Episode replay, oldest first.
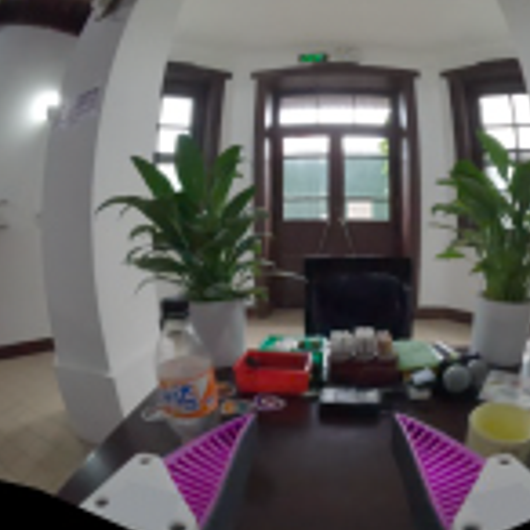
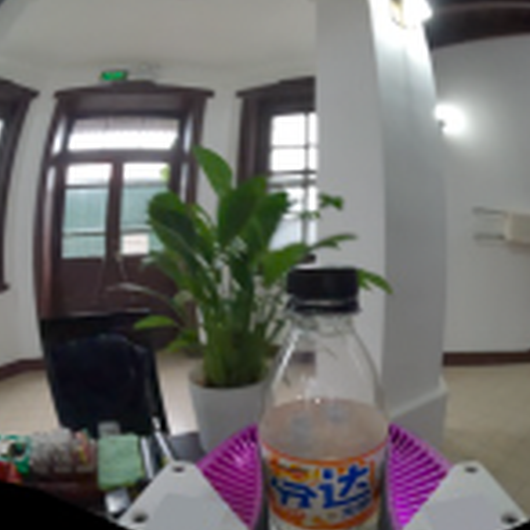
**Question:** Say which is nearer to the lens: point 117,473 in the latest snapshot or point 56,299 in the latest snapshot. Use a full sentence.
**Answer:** Looking at point 117,473 in the latest snapshot and point 56,299 in the latest snapshot, what sits nearer the lens is point 117,473 in the latest snapshot.

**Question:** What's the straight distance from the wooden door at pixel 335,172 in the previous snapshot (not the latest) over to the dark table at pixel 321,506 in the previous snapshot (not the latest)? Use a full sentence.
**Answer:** The direct distance between the wooden door at pixel 335,172 in the previous snapshot (not the latest) and the dark table at pixel 321,506 in the previous snapshot (not the latest) works out to 390 centimetres.

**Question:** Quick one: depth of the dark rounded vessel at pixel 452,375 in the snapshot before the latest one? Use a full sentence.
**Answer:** From the look of it, the dark rounded vessel at pixel 452,375 in the snapshot before the latest one is 48 centimetres from the camera.

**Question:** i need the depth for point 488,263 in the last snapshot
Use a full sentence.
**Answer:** In camera coordinates, point 488,263 in the last snapshot has a depth of 249 centimetres.

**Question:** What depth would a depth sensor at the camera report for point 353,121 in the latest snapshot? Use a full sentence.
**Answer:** Point 353,121 in the latest snapshot appears at a camera distance of 119 centimetres.

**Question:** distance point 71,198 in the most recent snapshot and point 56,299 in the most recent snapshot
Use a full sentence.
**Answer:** A string stretched from point 71,198 in the most recent snapshot to point 56,299 in the most recent snapshot would measure 118 centimetres.

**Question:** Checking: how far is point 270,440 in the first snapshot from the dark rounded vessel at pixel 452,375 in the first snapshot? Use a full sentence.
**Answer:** From point 270,440 in the first snapshot to the dark rounded vessel at pixel 452,375 in the first snapshot it is 34 centimetres.

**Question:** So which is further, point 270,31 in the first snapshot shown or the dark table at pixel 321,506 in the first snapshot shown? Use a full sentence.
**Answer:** Checking point 270,31 in the first snapshot shown against the dark table at pixel 321,506 in the first snapshot shown, the farther from the camera turns out to be point 270,31 in the first snapshot shown.

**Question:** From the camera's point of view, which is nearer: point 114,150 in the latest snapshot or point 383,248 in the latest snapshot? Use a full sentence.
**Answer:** Of point 383,248 in the latest snapshot and point 114,150 in the latest snapshot, the one nearer the lens is point 383,248 in the latest snapshot.

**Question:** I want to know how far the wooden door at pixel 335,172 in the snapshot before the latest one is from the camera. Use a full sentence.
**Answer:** The camera sees the wooden door at pixel 335,172 in the snapshot before the latest one at a depth of 381 centimetres.

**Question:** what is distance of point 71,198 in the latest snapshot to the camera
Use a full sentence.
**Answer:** Along the camera's viewing axis, point 71,198 in the latest snapshot is 320 centimetres out.

